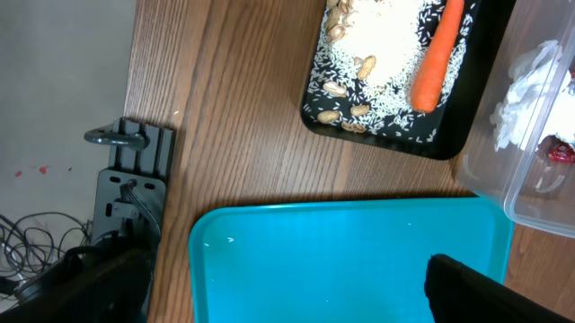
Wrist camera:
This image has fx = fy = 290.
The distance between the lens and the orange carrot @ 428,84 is 12.2 in.
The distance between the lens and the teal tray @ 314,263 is 14.9 in.
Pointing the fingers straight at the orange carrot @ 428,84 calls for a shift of 5.9 in right and 0.4 in up.
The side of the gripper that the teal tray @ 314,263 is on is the right.
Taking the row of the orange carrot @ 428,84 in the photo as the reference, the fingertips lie below it.
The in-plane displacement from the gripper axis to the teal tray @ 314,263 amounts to 1.3 in right and 8.3 in down.
